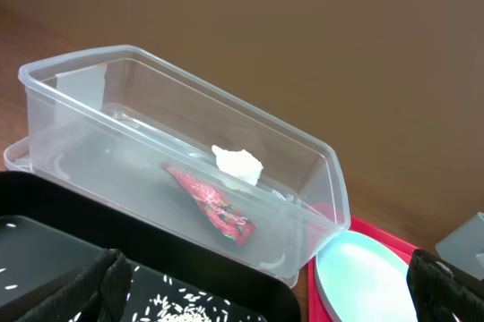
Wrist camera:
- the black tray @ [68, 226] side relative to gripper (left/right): left
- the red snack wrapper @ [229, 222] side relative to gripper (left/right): left
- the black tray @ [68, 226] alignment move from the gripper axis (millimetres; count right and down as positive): -170, 85
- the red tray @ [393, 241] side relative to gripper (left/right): right
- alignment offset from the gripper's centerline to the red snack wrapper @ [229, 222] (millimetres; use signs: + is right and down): -38, 104
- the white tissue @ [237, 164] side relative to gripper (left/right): left
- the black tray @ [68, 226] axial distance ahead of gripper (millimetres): 124
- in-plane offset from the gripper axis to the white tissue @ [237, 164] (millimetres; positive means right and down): -41, 97
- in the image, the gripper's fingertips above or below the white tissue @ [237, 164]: below
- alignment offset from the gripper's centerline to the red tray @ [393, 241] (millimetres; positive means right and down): 202, 255
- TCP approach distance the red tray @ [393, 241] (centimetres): 30.0
